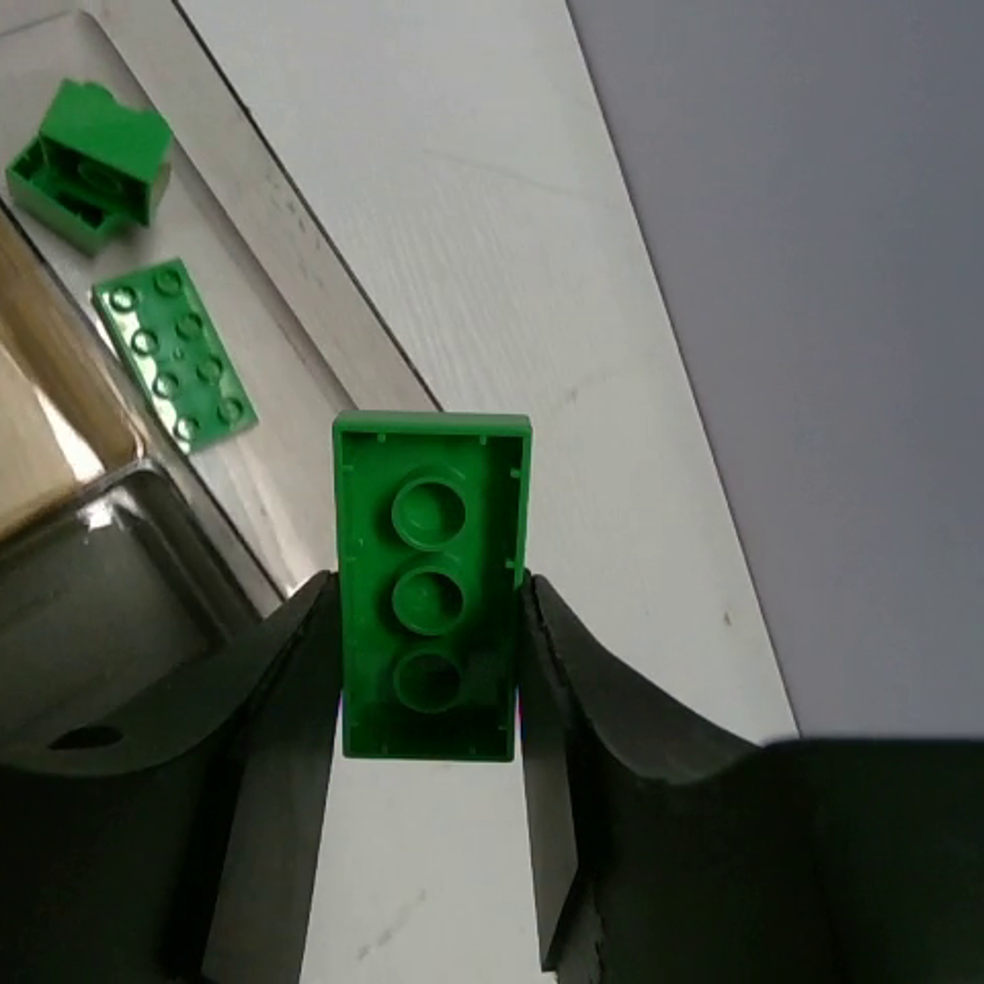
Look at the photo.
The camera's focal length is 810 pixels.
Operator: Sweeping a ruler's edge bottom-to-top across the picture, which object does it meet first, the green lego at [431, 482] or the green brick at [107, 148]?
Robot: the green lego
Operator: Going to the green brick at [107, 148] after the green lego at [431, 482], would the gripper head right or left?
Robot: left
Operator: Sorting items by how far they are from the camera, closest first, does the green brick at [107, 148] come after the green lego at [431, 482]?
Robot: yes
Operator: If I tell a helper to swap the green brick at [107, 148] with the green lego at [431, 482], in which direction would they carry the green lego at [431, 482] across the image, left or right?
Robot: left
